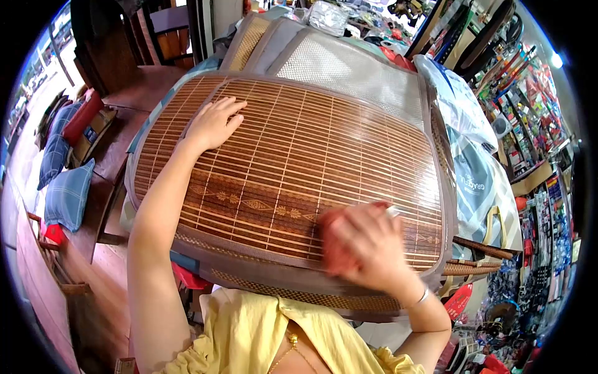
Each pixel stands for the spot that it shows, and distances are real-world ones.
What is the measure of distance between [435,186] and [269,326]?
0.448 m

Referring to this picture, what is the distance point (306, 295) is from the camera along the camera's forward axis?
338 millimetres

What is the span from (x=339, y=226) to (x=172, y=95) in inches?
19.40

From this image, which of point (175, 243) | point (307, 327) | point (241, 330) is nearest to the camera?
point (241, 330)

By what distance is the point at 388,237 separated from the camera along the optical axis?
0.257m

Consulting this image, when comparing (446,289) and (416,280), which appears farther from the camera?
(446,289)

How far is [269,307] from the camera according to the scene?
25.2 centimetres

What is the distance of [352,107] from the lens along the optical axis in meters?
0.421

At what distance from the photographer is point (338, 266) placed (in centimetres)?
25.7

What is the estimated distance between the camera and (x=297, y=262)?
297 millimetres

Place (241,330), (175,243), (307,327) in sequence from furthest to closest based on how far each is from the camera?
(175,243) > (307,327) > (241,330)

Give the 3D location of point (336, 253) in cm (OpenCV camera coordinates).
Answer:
(6.1, 9.2, 25.8)

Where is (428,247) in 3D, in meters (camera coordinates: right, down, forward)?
(0.281, 0.121, 0.310)

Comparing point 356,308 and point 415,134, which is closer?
point 356,308

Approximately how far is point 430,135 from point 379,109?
17.6 centimetres

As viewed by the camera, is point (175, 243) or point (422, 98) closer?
point (175, 243)

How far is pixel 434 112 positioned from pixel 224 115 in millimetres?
646

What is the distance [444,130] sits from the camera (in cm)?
46.9

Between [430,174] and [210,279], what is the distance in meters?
0.563

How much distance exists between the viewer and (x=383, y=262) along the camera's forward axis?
0.246 meters

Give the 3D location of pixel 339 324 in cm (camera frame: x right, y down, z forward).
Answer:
(7.4, 21.5, 24.3)

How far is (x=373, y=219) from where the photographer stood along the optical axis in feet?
0.878

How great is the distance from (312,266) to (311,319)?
0.091 metres
